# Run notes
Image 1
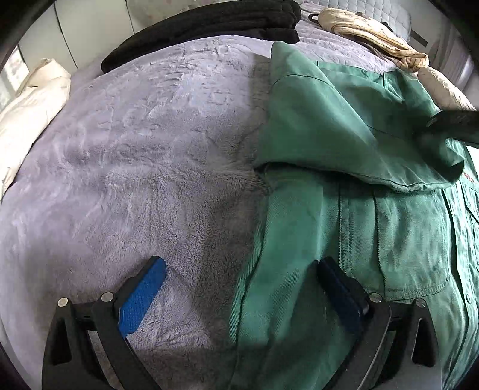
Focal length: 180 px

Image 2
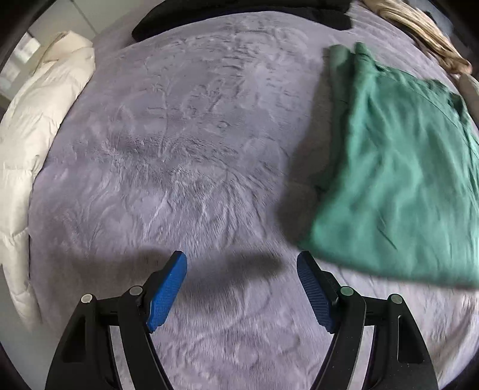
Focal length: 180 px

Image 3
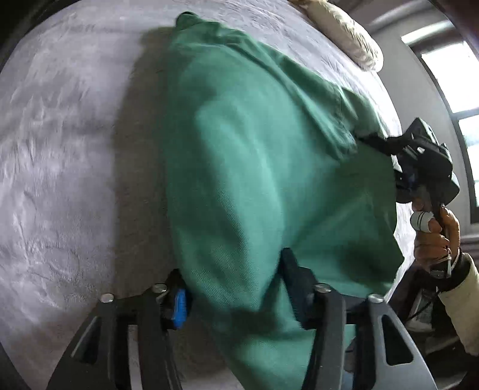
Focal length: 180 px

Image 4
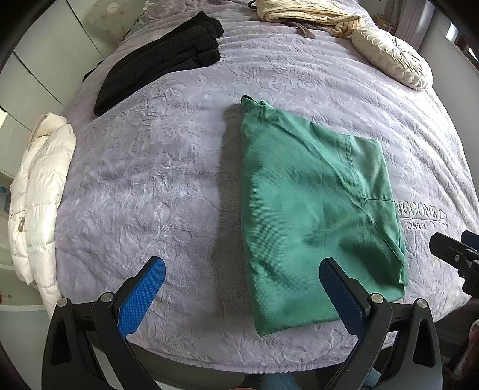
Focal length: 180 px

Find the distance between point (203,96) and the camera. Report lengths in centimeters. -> approximately 33.6 centimeters
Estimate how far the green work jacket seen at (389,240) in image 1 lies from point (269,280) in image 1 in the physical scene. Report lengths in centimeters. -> approximately 8.8 centimeters
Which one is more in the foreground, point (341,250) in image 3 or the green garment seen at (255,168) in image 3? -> the green garment seen at (255,168) in image 3
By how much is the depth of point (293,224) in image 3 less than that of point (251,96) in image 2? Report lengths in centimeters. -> 4.4 centimeters
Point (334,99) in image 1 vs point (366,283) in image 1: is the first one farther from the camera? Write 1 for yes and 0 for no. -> 1
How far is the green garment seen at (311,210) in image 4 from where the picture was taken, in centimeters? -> approximately 22.1 centimeters
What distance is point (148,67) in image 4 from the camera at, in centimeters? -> approximately 34.9 centimeters
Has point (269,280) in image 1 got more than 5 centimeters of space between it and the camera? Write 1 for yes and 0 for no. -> 1
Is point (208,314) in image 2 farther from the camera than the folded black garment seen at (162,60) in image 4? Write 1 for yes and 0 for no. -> 0
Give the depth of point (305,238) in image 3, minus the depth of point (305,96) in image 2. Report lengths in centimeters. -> -3.7 centimeters
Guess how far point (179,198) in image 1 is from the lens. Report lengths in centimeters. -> approximately 11.1 centimeters
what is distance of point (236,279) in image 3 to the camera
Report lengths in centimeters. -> approximately 8.2 centimeters
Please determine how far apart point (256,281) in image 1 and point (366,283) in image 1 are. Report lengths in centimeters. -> approximately 7.1 centimeters
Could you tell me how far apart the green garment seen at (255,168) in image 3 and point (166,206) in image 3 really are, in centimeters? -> approximately 7.2 centimeters
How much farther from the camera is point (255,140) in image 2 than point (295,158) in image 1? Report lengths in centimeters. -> 5.0 centimeters
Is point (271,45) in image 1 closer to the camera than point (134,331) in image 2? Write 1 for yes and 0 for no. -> 0
